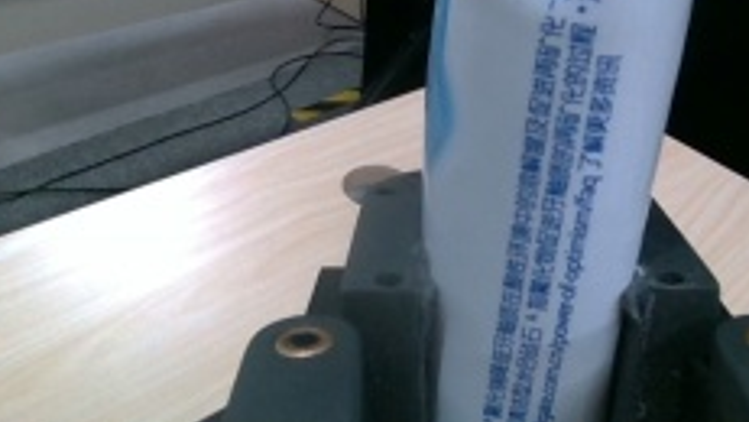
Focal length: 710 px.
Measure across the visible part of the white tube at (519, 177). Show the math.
Actual span ≈ 2.5 cm
Endpoints: (427, 163), (651, 199)
Span in the image = √((651 - 427)² + (199 - 163)²) = 227 px
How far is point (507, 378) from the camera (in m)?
0.080
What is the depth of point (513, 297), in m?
0.077
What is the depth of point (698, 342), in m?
0.079
